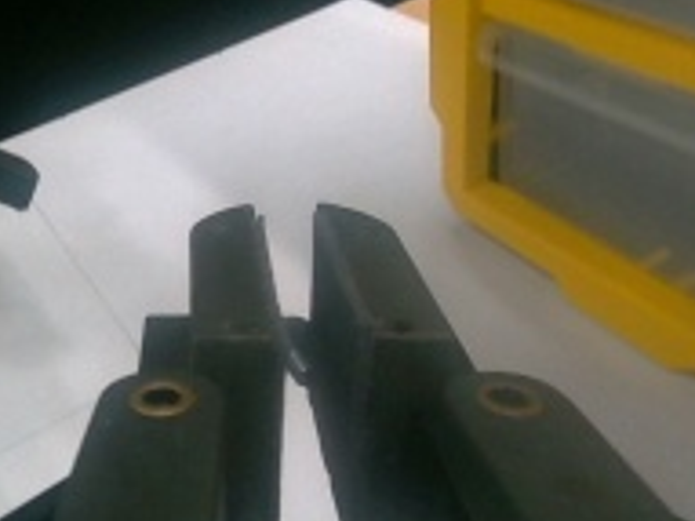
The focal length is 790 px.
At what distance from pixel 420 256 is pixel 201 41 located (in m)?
0.931

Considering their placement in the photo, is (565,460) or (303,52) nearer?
(565,460)

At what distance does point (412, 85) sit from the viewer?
49.7cm

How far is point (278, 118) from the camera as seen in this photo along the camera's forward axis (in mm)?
480

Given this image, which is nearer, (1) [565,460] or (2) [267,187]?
(1) [565,460]

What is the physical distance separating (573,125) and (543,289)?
0.236 feet

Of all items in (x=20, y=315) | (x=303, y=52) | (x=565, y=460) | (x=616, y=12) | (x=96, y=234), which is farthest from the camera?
(x=303, y=52)

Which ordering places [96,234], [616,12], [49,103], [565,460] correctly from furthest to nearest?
[49,103] → [96,234] → [616,12] → [565,460]

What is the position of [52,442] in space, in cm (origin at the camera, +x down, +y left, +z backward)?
(7.3, 11.8, -30.5)

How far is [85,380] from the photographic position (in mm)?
328

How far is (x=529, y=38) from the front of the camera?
307 mm

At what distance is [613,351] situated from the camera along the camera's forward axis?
1.073 feet

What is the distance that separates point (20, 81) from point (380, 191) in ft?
2.727

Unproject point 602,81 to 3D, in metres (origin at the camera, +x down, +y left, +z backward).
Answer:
(-0.061, -0.085, -0.286)

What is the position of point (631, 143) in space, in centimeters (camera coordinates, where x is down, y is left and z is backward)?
(-4.2, -9.9, -30.1)

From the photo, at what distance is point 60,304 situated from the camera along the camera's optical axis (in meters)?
0.366

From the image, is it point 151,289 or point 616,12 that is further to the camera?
point 151,289

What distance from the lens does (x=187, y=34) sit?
1185 millimetres

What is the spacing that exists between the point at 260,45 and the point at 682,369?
0.358 metres

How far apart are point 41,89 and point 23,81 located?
0.100 ft

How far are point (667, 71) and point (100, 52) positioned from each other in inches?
39.12

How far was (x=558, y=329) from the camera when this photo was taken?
0.338 meters

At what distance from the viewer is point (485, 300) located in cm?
35.2
